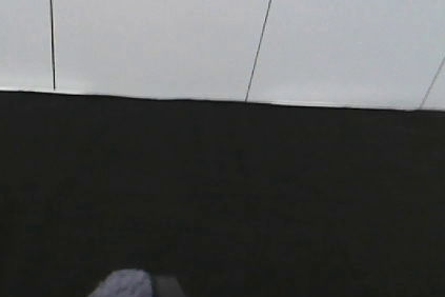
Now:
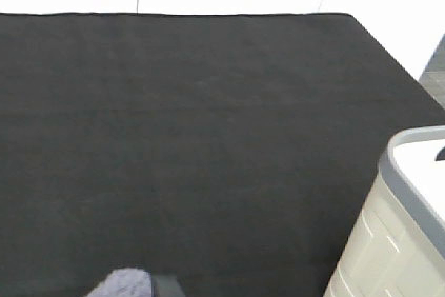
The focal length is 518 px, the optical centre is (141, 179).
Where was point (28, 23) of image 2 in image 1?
[151, 108]
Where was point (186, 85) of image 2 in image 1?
[297, 174]
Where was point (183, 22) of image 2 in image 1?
[290, 112]
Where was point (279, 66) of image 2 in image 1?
[385, 161]
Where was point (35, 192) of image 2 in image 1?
[166, 267]
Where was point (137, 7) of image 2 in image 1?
[246, 96]
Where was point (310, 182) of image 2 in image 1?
[423, 280]
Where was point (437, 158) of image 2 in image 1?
out of view
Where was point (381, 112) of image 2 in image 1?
out of view
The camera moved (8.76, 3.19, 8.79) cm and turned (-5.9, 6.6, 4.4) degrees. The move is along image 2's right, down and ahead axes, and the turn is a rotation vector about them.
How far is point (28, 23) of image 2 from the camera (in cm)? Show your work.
Match in image 1: (151, 108)
Lens distortion: small
Without the rotation = (151, 108) rotated by (5.9, -6.6, -4.4) degrees = (83, 54)
Parallax in x = 83 - 28 = 55 px
Pixels from centre = 83 - 141 = -58 px
Depth = (focal length * move right - pixels from centre * move ahead) / parallax = (518 * 8.76 - (-58) * 8.79) / 55 = (4537.68 - (-509.82)) / 55 = 5047.5 / 55 = 91.8 cm
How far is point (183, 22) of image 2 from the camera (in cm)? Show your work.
Match in image 1: (290, 112)
Lens distortion: small
Without the rotation = (290, 112) rotated by (5.9, -6.6, -4.4) degrees = (222, 50)
Parallax in x = 222 - 183 = 39 px
Pixels from centre = 222 - 141 = 81 px
Depth = (focal length * move right - pixels from centre * move ahead) / parallax = (518 * 8.76 - 81 * 8.79) / 39 = (4537.68 - 711.99) / 39 = 3825.69 / 39 = 98.1 cm
